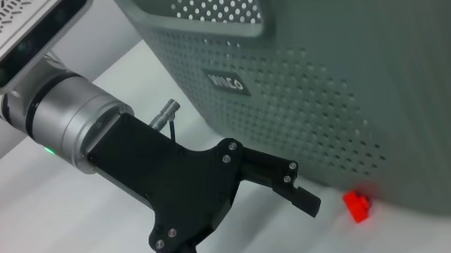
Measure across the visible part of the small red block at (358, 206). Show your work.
Real size ≈ 2.0 cm
Edge pixels: (351, 192), (365, 218)
Size in the image = sqrt((365 - 351)^2 + (218 - 192)^2) = 30 px
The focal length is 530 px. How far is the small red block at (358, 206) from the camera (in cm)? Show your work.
Depth = focal length * real size / size in the image = 530 * 2.0 / 30 = 35.3 cm
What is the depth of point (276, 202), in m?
0.438
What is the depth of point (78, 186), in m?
0.633
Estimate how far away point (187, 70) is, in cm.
45.3
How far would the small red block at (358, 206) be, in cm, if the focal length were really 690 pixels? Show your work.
Depth = focal length * real size / size in the image = 690 * 2.0 / 30 = 46.0 cm
